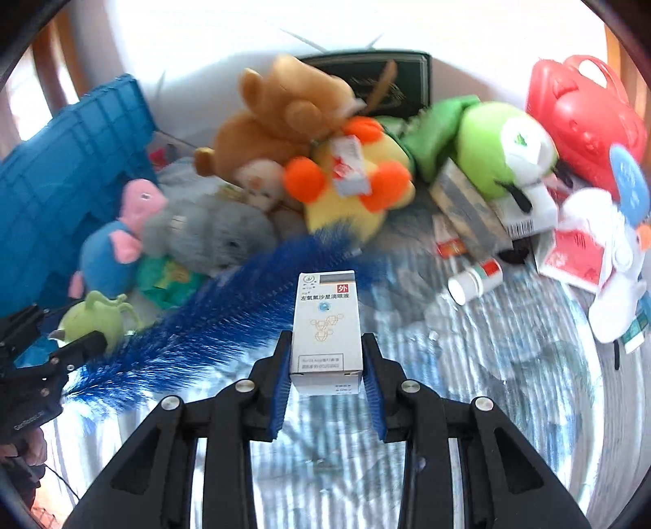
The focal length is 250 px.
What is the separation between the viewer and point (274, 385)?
7.8 centimetres

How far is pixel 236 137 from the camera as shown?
0.225m

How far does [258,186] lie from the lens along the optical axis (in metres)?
0.229

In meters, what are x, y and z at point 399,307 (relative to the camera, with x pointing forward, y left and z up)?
(0.215, -0.066, -0.028)

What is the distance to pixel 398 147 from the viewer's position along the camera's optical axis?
25.2 centimetres

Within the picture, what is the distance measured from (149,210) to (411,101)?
475 millimetres

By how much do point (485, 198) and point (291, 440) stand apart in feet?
0.897

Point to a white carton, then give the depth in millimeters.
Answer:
(326,326), 111 millimeters

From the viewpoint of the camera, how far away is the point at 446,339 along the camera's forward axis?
0.621ft

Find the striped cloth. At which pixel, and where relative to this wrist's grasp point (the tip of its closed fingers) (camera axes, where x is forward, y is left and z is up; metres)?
[509, 407], offset (0.011, -0.149, -0.071)

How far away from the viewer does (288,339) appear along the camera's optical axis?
0.107m

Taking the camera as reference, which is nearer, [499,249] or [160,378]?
[160,378]

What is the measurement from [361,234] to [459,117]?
0.177 meters

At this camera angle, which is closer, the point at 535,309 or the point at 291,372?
the point at 291,372

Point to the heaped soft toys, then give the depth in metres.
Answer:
(285, 122), 0.197 metres

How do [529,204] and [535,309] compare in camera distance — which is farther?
[535,309]

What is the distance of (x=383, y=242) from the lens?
0.262m

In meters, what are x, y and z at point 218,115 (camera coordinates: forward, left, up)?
(0.513, 0.279, 0.420)

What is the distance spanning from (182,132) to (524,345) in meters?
0.849

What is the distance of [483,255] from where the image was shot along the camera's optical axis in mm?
201
